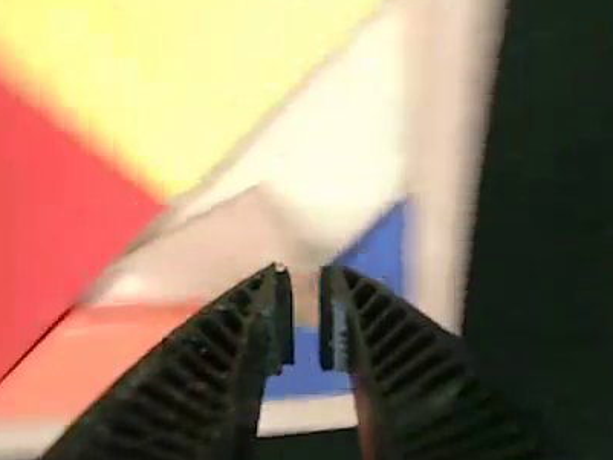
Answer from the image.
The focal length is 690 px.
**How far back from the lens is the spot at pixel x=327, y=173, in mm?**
155 millimetres

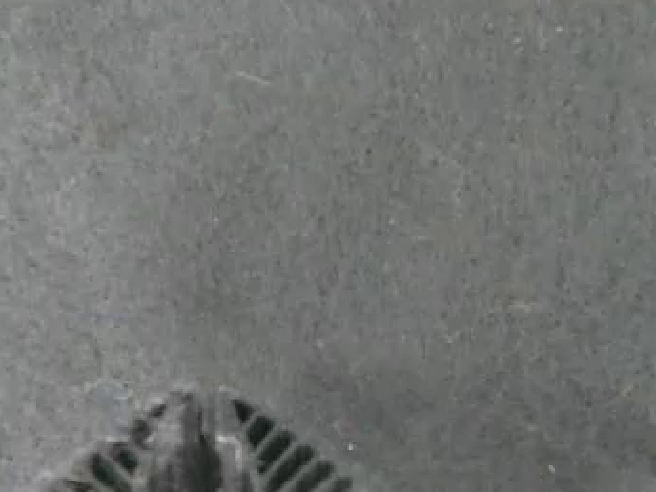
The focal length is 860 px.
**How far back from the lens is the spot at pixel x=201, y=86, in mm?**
139 millimetres

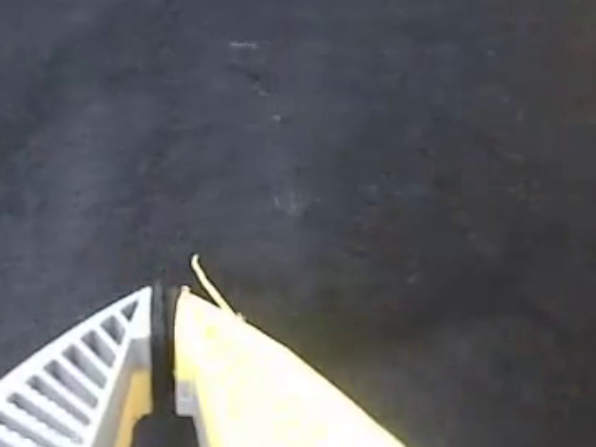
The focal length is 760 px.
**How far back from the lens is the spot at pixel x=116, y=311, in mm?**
115 millimetres

